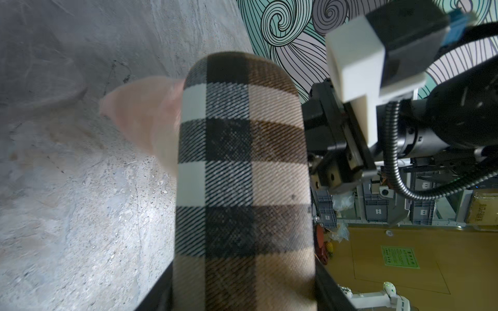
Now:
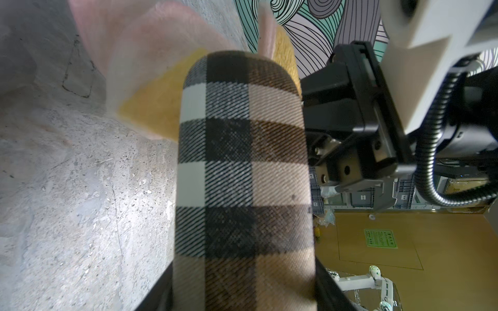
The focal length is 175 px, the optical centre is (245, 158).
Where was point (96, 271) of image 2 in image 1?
[119, 257]
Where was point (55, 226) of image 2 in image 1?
[90, 215]
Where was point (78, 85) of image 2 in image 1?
[113, 100]
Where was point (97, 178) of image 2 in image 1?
[123, 177]
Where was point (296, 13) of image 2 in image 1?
[302, 32]
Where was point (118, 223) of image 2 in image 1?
[139, 217]
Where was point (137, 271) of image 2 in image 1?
[153, 262]
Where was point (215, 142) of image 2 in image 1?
moved
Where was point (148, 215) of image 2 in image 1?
[164, 212]
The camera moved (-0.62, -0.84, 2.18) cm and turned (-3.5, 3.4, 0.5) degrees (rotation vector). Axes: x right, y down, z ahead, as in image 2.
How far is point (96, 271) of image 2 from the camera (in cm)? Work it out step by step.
Match in image 1: (119, 257)
Lens distortion: small, but non-square pixels can throw off triangulation
Depth: about 15.2 cm
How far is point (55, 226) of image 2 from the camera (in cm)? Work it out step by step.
Match in image 1: (90, 215)
Lens distortion: small
Without the rotation = (90, 215) rotated by (3.5, -3.4, -0.5) degrees = (74, 208)
Shift in x = 74 - 55 = 19 px
Pixels from centre = 74 - 245 = -171 px
Depth = (focal length * move right - pixels from centre * move ahead) / shift = (175 * (-0.62) - (-171) * 2.18) / 19 = (-108.5 - (-372.78)) / 19 = 264.28 / 19 = 13.9 cm
